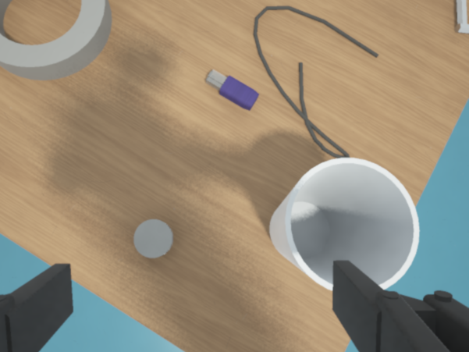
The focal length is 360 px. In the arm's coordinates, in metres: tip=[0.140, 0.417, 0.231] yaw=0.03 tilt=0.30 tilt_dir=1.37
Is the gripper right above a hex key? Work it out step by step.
Hex key: pixel (461, 10)
Going straight down, the gripper lands at: (201, 263)
Offset right in the image ≈ 0.245 m
Offset up in the image ≈ 0.228 m
Image right, in the arm's axes = (cos(yaw), sin(yaw)) = (cos(0.03), sin(0.03)) = (1.000, 0.030)
Image up, in the arm's axes = (-sin(yaw), cos(yaw)) = (-0.030, 1.000)
Move = offset right × image right + offset up × image up = 0.245 × (1.000, 0.030) + 0.228 × (-0.030, 1.000) = (0.238, 0.235) m
Goal = tip + move = (0.140, 0.417) + (0.238, 0.235) = (0.378, 0.652) m
Distance to move = √(0.238² + 0.235²) = 0.334 m
Lined up (within 0.02 m)? 0.334 ≥ 0.02, so no
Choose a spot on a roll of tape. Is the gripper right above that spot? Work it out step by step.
Roll of tape: pixel (44, 56)
Going straight down, the gripper lands at: (201, 263)
Offset right in the image ≈ -0.126 m
Offset up in the image ≈ 0.166 m
Image right, in the arm's axes = (cos(yaw), sin(yaw)) = (cos(0.03), sin(0.03)) = (1.000, 0.030)
Image up, in the arm's axes = (-sin(yaw), cos(yaw)) = (-0.030, 1.000)
Move = offset right × image right + offset up × image up = -0.126 × (1.000, 0.030) + 0.166 × (-0.030, 1.000) = (-0.131, 0.162) m
Goal = tip + move = (0.140, 0.417) + (-0.131, 0.162) = (0.009, 0.579) m
Distance to move = √((-0.131)² + 0.162²) = 0.208 m
Lined up (within 0.02 m)? 0.208 ≥ 0.02, so no
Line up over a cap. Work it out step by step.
Cap: pixel (153, 238)
Going straight down, the gripper lands at: (201, 263)
Offset right in the image ≈ -0.037 m
Offset up in the image ≈ 0.020 m
Image right, in the arm's axes = (cos(yaw), sin(yaw)) = (cos(0.03), sin(0.03)) = (1.000, 0.030)
Image up, in the arm's axes = (-sin(yaw), cos(yaw)) = (-0.030, 1.000)
Move = offset right × image right + offset up × image up = -0.037 × (1.000, 0.030) + 0.020 × (-0.030, 1.000) = (-0.038, 0.019) m
Goal = tip + move = (0.140, 0.417) + (-0.038, 0.019) = (0.102, 0.436) m
Distance to move = √((-0.038)² + 0.019²) = 0.042 m
Lined up to begin with (within 0.02 m)? 0.042 ≥ 0.02, so no
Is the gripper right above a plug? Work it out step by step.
Plug: pixel (232, 90)
Going straight down, the gripper lands at: (201, 263)
Offset right in the image ≈ 0.027 m
Offset up in the image ≈ 0.143 m
Image right, in the arm's axes = (cos(yaw), sin(yaw)) = (cos(0.03), sin(0.03)) = (1.000, 0.030)
Image up, in the arm's axes = (-sin(yaw), cos(yaw)) = (-0.030, 1.000)
Move = offset right × image right + offset up × image up = 0.027 × (1.000, 0.030) + 0.143 × (-0.030, 1.000) = (0.023, 0.144) m
Goal = tip + move = (0.140, 0.417) + (0.023, 0.144) = (0.163, 0.561) m
Distance to move = √(0.023² + 0.144²) = 0.146 m
Lined up (within 0.02 m)? 0.146 ≥ 0.02, so no
